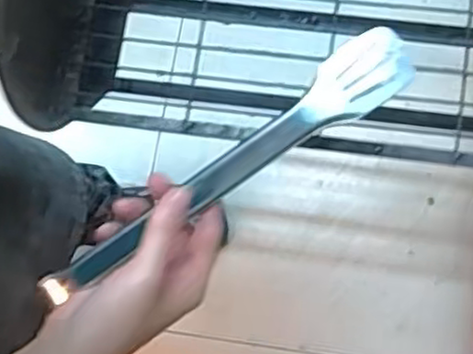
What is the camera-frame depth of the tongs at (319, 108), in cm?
43.9
